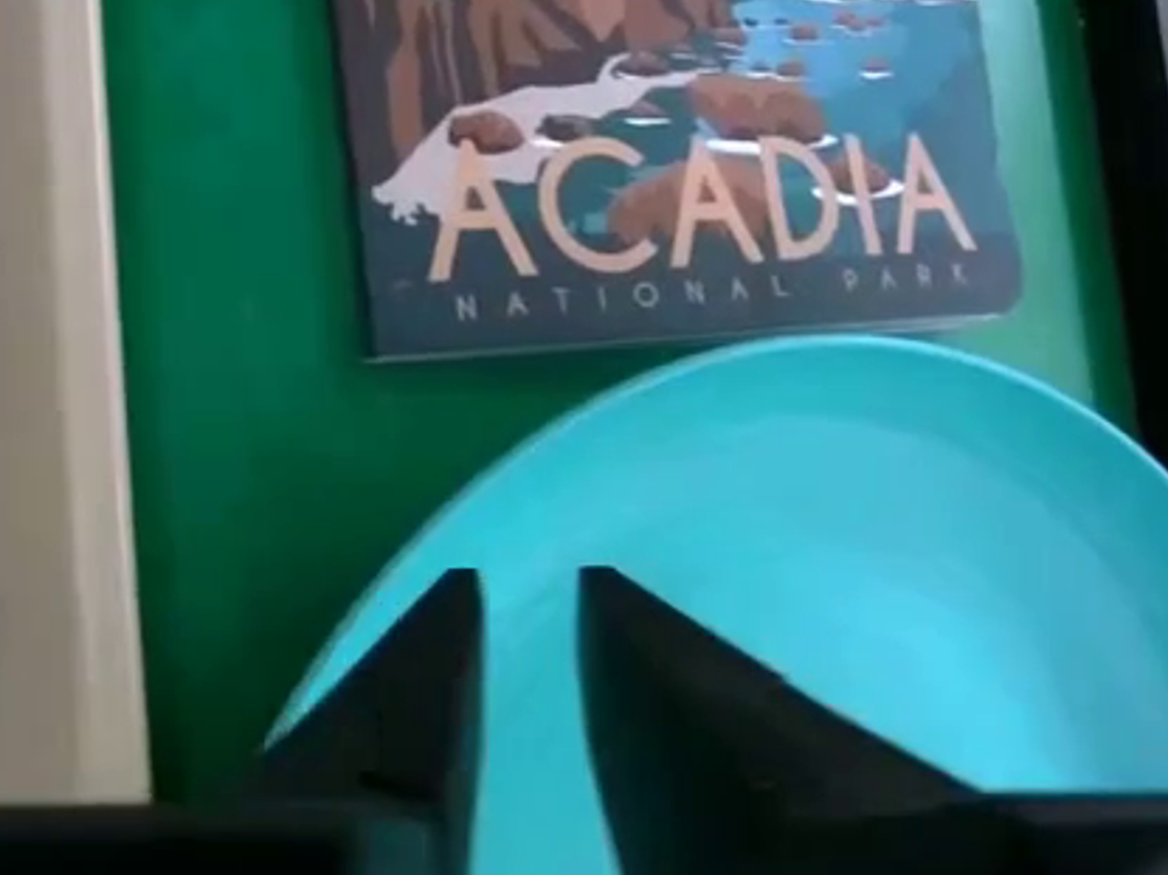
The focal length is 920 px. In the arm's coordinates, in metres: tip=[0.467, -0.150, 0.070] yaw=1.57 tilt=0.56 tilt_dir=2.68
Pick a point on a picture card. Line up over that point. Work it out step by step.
Picture card: pixel (676, 144)
Going straight down, the gripper lands at: (430, 611)
Offset right in the picture ≈ 0.050 m
Offset up in the picture ≈ 0.094 m
Picture right, in the arm's axes = (cos(yaw), sin(yaw)) = (cos(1.57), sin(1.57)) = (0.001, 1.000)
Picture up, in the arm's axes = (-sin(yaw), cos(yaw)) = (-1.000, 0.001)
Move = offset right × picture right + offset up × picture up = 0.050 × (0.001, 1.000) + 0.094 × (-1.000, 0.001) = (-0.094, 0.050) m
Target = tip + move = (0.467, -0.150) + (-0.094, 0.050) = (0.373, -0.100) m
Distance to move = √((-0.094)² + 0.050²) = 0.106 m
Lined up to begin with (within 0.02 m)? 0.106 ≥ 0.02, so no
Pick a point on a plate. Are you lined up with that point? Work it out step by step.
Plate: pixel (890, 609)
Going straight down, the gripper lands at: (430, 611)
Offset right in the picture ≈ 0.103 m
Offset up in the picture ≈ -0.001 m
Picture right, in the arm's axes = (cos(yaw), sin(yaw)) = (cos(1.57), sin(1.57)) = (0.001, 1.000)
Picture up, in the arm's axes = (-sin(yaw), cos(yaw)) = (-1.000, 0.001)
Move = offset right × picture right + offset up × picture up = 0.103 × (0.001, 1.000) + (-0.001) × (-1.000, 0.001) = (0.001, 0.103) m
Target = tip + move = (0.467, -0.150) + (0.001, 0.103) = (0.468, -0.047) m
Distance to move = √(0.001² + 0.103²) = 0.103 m
Lined up (within 0.02 m)? 0.103 ≥ 0.02, so no
